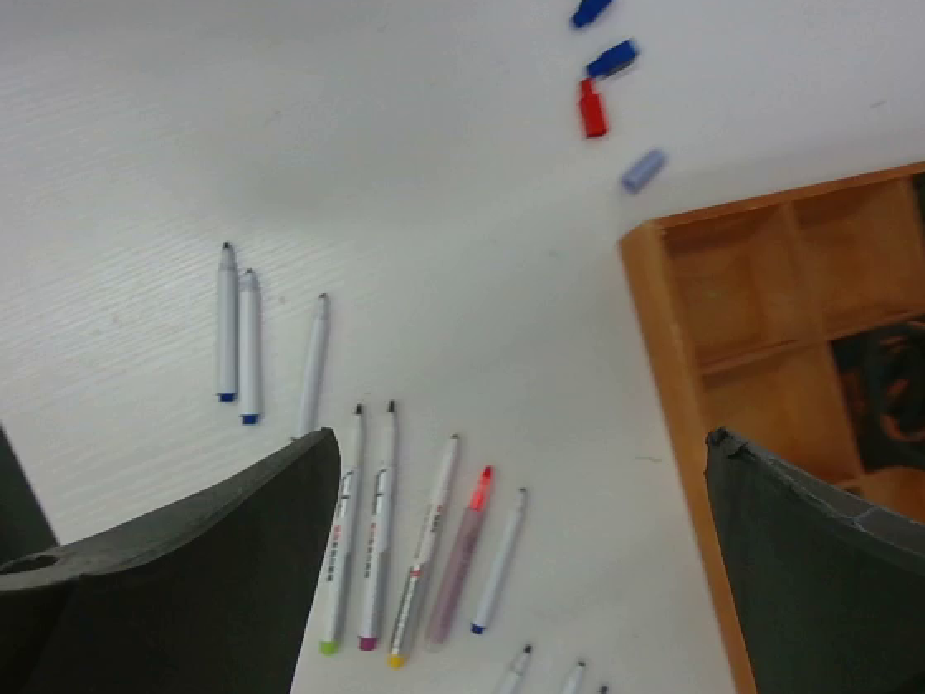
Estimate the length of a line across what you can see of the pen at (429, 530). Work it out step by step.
Physical span ≈ 13.0 cm
Edge pixels: (395, 668), (453, 435)
Span in the image = √((453 − 395)² + (668 − 435)²) = 240 px
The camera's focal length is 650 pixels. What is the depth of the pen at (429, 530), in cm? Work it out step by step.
Depth = focal length × physical span / span in the image = 650 × 13.0 / 240 = 35.2 cm
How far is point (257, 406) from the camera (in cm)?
34.8
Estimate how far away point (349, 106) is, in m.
0.371
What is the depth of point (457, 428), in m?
0.371
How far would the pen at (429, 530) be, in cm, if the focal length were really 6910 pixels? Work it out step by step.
Depth = focal length × physical span / span in the image = 6910 × 13.0 / 240 = 374.3 cm
